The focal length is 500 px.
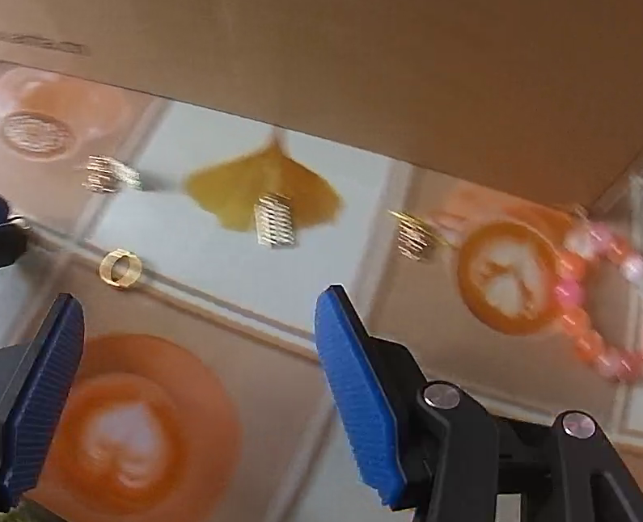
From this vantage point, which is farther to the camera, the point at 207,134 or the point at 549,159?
the point at 207,134

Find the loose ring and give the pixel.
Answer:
(121, 269)

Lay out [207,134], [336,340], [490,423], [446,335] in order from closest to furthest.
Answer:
1. [490,423]
2. [336,340]
3. [446,335]
4. [207,134]

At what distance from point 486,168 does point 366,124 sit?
44 mm

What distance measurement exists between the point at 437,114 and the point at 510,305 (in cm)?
6.5

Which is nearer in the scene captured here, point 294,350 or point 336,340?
point 336,340

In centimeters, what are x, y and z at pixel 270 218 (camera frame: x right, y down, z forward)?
(-1.7, -1.4, 16.3)

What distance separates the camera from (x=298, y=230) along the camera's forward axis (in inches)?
6.36

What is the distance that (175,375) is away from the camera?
141mm

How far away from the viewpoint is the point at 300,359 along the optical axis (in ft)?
0.479

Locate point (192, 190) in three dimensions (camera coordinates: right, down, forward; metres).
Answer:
(-0.044, -0.024, 0.165)

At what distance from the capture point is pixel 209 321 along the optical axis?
0.149 m

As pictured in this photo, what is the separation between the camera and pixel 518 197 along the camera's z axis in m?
0.170

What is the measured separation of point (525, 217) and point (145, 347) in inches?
5.28

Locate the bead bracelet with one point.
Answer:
[615, 301]

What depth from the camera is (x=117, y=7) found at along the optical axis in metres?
0.136

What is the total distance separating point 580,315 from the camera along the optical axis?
149 millimetres

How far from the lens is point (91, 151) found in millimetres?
169
